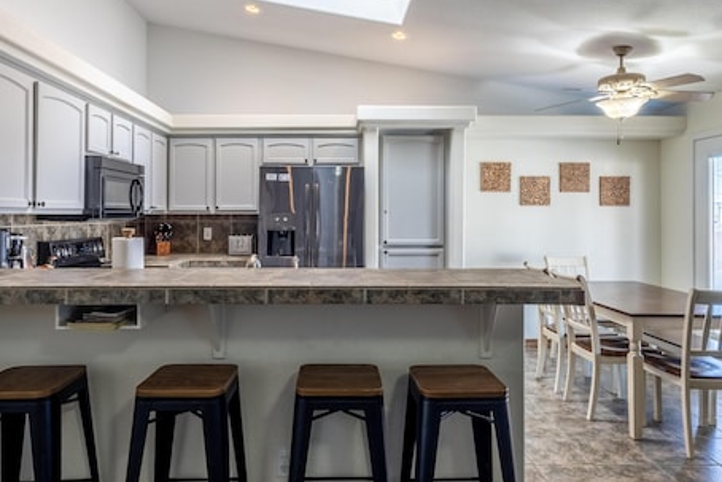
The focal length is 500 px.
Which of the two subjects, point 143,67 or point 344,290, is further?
point 143,67

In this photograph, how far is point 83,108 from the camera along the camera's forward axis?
311 centimetres

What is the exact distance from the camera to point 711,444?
316 centimetres

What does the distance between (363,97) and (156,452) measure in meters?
4.03

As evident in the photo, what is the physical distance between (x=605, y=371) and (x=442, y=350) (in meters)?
3.24

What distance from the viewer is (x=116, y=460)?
1984mm

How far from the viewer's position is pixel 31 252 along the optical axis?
3.20 meters

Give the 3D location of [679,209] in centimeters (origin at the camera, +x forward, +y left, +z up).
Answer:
(517, -316, 32)

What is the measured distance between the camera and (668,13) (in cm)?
306

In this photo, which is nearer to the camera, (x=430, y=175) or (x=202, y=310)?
(x=202, y=310)

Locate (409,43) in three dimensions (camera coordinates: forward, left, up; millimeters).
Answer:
(4340, -413, 1721)

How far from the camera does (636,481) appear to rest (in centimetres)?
271

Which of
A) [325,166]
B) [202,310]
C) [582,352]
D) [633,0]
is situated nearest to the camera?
[202,310]

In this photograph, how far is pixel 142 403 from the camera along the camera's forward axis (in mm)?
1646

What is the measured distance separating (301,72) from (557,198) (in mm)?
2976

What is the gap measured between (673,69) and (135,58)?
4.72 m

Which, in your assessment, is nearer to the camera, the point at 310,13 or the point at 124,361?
the point at 124,361

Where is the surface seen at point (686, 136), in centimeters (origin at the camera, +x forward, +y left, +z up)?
(505, -315, 103)

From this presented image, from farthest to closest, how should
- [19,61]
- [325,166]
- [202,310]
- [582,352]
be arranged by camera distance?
[325,166]
[582,352]
[19,61]
[202,310]

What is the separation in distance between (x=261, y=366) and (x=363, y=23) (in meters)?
3.05

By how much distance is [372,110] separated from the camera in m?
4.30

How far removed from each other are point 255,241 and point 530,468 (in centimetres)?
325

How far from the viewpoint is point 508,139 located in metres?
5.25
